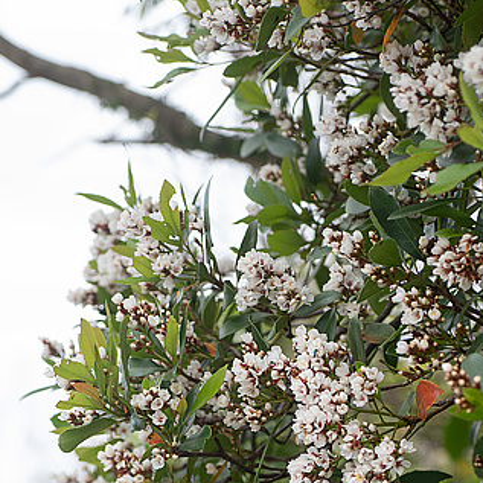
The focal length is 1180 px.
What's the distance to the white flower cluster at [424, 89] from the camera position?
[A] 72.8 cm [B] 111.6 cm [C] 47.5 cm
[A] 72.8 cm
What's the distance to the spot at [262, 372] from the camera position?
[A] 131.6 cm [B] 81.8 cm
[B] 81.8 cm
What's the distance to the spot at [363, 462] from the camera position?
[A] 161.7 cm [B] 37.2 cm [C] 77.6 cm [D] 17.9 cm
[C] 77.6 cm
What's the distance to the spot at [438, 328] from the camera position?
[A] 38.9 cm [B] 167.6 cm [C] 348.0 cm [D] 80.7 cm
[D] 80.7 cm
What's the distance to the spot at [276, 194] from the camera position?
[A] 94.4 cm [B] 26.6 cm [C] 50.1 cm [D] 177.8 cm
[A] 94.4 cm
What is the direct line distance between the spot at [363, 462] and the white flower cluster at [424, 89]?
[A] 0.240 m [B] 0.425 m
[A] 0.240 m
